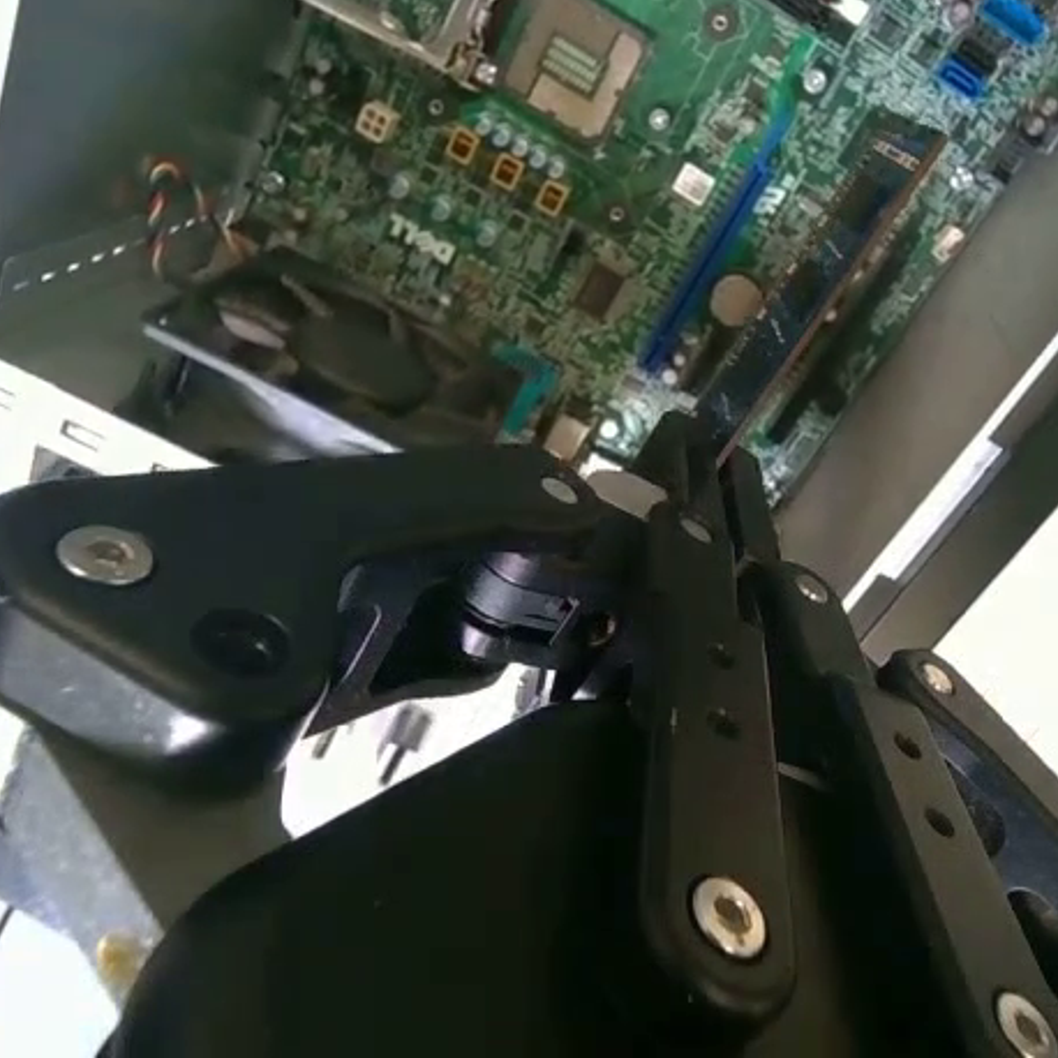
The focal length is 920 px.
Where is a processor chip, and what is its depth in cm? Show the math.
Pixel: (574, 63)
Edges: (540, 112), (603, 7)
Size in the image = √((603 - 540)² + (112 - 7)²) = 122 px
Actual size ≈ 4.1 cm
Distance from the camera = focal length · actual size / size in the image = 920 · 4.1 / 122 = 30.9 cm
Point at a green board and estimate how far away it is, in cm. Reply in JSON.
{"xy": [564, 285], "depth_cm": 36.1}
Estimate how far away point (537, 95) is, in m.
0.33
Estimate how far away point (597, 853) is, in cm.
7.4
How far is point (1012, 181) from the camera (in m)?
0.34
